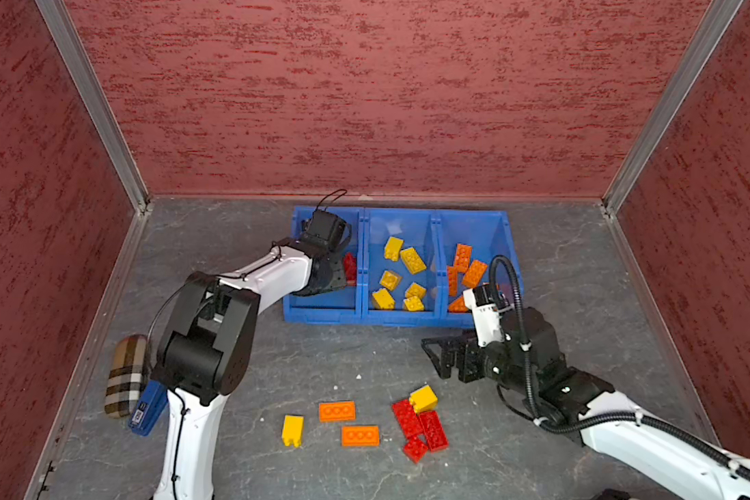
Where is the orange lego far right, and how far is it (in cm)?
(464, 251), 112.0 cm
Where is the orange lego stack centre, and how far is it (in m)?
(350, 436), 0.868 m
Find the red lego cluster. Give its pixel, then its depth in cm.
(422, 431), 86.4 cm
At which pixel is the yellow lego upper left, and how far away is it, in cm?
(385, 302), 100.6 cm
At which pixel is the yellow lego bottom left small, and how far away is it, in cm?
(293, 427), 85.9 cm
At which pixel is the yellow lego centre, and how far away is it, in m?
(423, 399), 0.892 m
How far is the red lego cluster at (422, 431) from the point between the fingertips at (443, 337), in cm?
17.1
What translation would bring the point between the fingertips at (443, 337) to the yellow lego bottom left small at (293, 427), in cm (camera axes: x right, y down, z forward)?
-26.0, 15.9, 0.7
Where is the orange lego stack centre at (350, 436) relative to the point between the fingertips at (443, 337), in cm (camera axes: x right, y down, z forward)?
-16.0, 17.7, 1.6
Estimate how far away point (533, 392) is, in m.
0.639
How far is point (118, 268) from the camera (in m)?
1.170
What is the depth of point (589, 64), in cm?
98.4
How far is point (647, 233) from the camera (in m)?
1.135
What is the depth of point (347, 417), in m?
0.892
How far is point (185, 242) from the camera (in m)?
1.161
